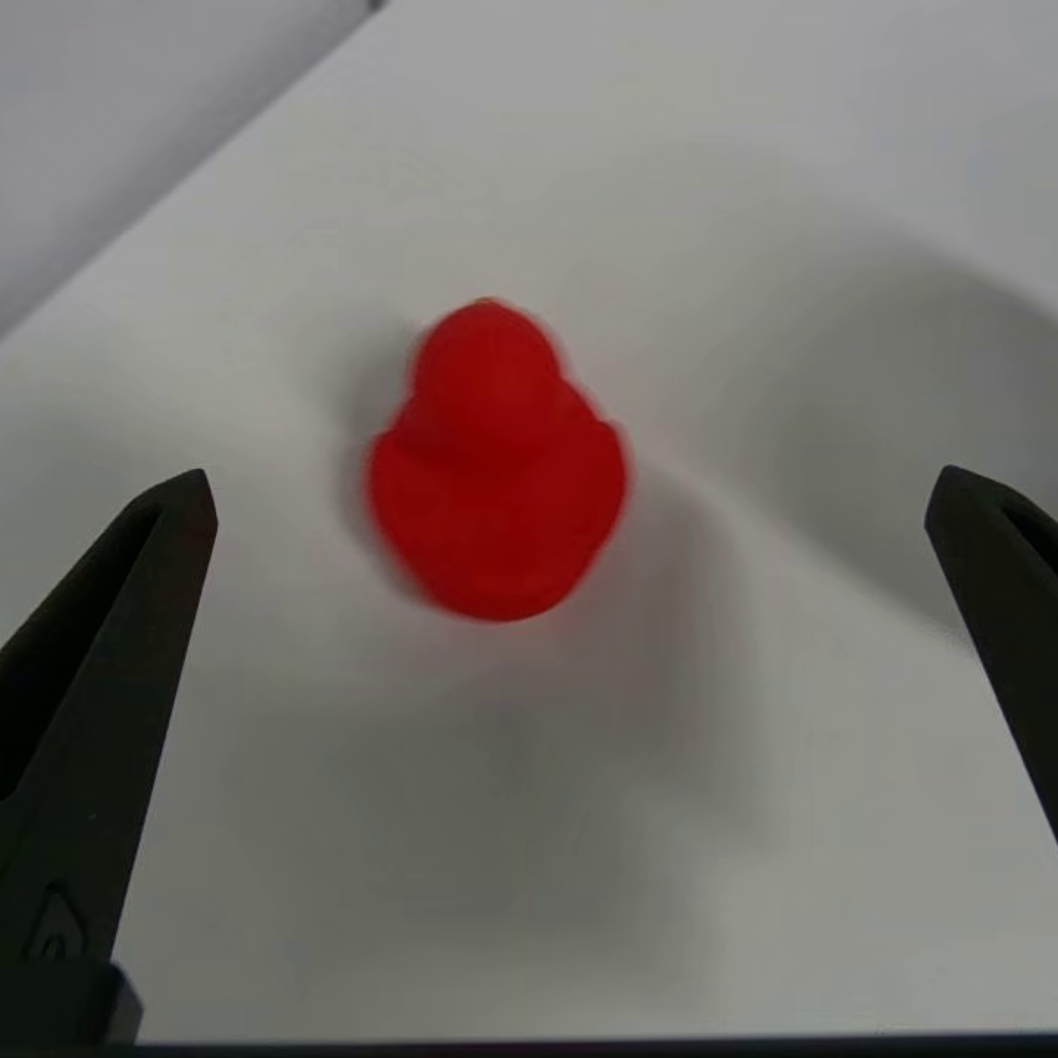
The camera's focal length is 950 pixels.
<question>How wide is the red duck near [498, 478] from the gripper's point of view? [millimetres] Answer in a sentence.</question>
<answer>I'd put it at 45 millimeters.</answer>
